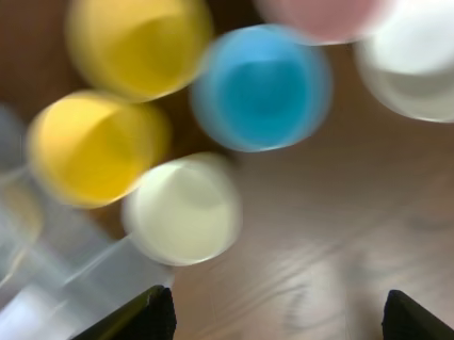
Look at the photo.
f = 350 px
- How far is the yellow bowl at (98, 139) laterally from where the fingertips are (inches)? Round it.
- It comes to 5in to the left.
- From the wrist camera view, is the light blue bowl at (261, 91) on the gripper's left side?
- Yes.
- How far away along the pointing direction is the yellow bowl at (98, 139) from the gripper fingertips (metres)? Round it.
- Close to 0.17m.
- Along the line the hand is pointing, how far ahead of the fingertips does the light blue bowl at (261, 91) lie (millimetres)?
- 182mm or so.
